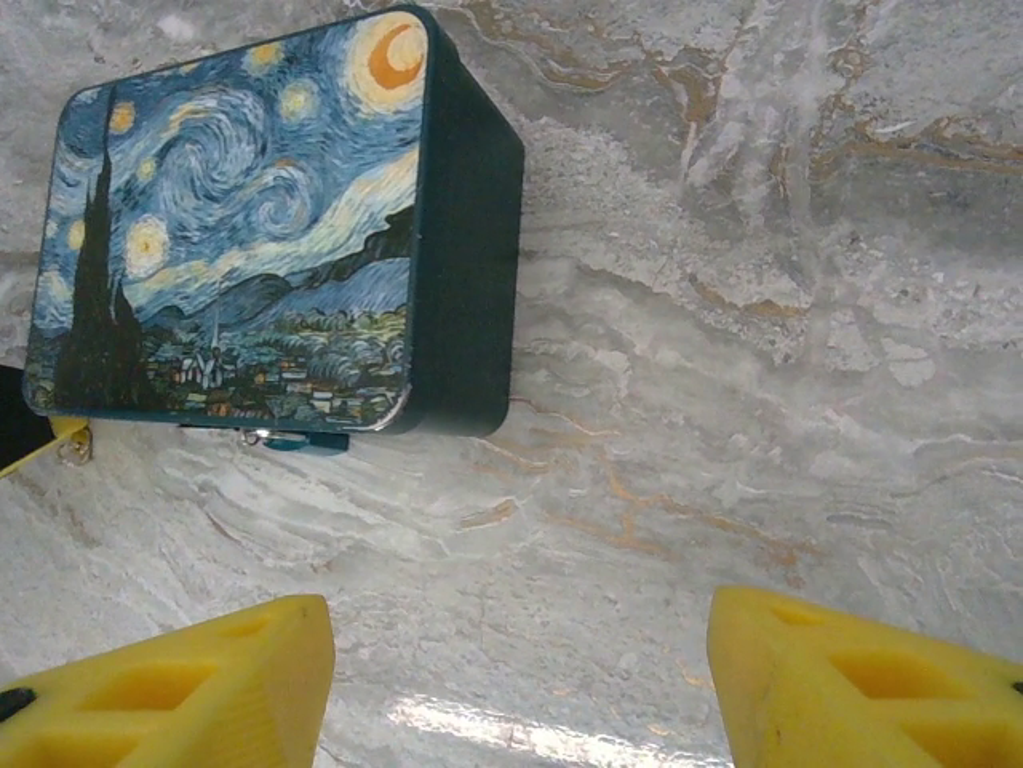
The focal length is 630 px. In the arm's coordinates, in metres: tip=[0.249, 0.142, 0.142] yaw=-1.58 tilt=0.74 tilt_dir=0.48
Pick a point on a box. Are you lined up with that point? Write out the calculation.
Box: at (282, 236)
Spot straight below the gripper: (669, 550)
Gap right in the image ≈ -0.100 m
Gap up in the image ≈ 0.098 m
Image right, in the arm's axes = (cos(yaw), sin(yaw)) = (cos(-1.58), sin(-1.58)) = (-0.009, -1.000)
Image up, in the arm's axes = (-sin(yaw), cos(yaw)) = (1.000, -0.009)
Move = gap right · image right + gap up · image up = -0.100 · (-0.009, -1.000) + 0.098 · (1.000, -0.009) = (0.099, 0.099) m
New position = tip + move = (0.249, 0.142) + (0.099, 0.099) = (0.348, 0.241) m
Length of the move = √(0.099² + 0.099²) = 0.140 m
Lined up (within 0.02 m)? 0.140 ≥ 0.02, so no
